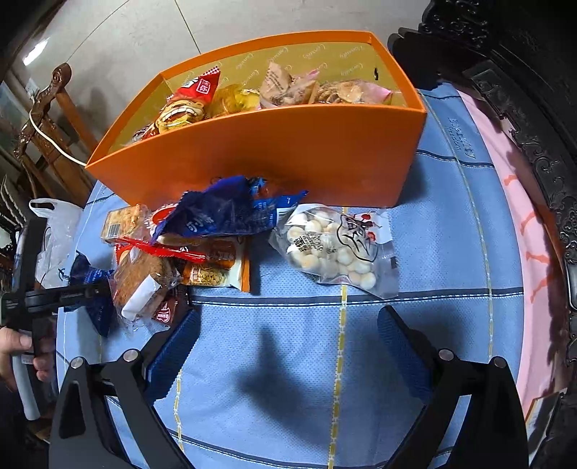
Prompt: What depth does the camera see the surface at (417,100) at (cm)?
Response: About 10.0cm

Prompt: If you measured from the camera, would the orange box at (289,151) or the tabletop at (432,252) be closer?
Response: The orange box

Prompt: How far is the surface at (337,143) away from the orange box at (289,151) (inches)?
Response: About 1.3in

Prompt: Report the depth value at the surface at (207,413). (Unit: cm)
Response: About 15.4cm

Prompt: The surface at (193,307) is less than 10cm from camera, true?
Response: Nope

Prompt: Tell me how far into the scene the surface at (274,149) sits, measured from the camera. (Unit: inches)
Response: About 5.6in

